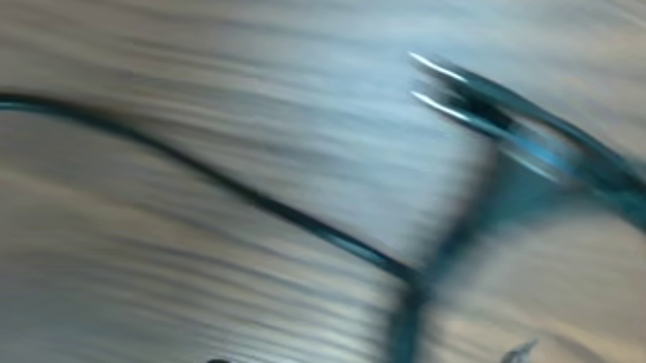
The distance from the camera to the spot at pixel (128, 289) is 0.219 metres.
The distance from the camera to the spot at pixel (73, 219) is 0.212 metres.
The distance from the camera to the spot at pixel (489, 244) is 0.232 metres.
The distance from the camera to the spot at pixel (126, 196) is 0.213 metres.
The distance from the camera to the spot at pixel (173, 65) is 0.208 metres.
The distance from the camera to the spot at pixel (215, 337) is 0.225 metres.
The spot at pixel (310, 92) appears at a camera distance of 0.214 metres.
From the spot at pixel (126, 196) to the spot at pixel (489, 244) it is 0.132 metres.
